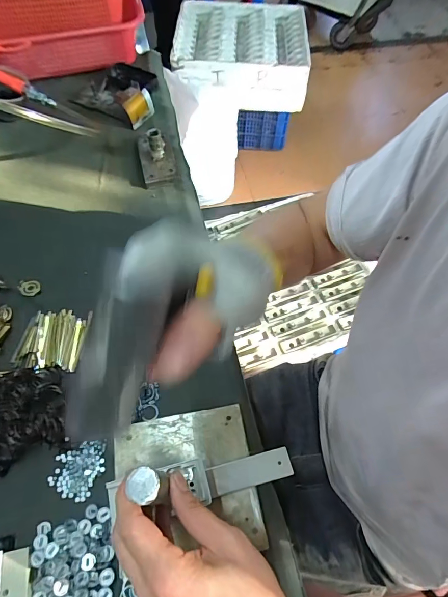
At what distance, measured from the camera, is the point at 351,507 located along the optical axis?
18.25 inches

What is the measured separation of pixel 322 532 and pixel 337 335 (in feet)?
1.772

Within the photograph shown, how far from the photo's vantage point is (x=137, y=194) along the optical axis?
2.093ft

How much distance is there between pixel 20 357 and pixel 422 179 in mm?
498

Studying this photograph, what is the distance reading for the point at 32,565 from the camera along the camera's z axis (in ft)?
1.162

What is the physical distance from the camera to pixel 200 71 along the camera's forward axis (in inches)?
58.40

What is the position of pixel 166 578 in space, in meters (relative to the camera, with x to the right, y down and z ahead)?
(-0.036, 0.174, 0.215)

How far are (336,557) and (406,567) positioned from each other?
84 mm

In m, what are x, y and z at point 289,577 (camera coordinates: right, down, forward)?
(0.068, 0.290, 0.360)

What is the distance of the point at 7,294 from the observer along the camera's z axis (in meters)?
0.526

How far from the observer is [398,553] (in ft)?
1.409

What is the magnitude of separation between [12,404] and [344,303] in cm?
82.0

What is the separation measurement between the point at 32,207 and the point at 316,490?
620 mm

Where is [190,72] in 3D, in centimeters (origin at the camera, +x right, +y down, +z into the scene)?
(-12.7, -86.3, 145.3)

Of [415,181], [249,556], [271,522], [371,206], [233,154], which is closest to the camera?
[249,556]

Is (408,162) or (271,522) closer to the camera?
(408,162)

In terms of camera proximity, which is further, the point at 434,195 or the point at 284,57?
the point at 284,57

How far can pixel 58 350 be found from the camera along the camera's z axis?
0.474 m

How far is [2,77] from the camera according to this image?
0.698 m

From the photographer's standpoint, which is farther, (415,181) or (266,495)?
(266,495)

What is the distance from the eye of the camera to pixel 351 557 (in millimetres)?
454

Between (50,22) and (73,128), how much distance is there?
0.362 metres

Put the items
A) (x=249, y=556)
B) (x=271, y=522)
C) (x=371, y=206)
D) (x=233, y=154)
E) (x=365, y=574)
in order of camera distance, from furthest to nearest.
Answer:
1. (x=233, y=154)
2. (x=365, y=574)
3. (x=271, y=522)
4. (x=371, y=206)
5. (x=249, y=556)
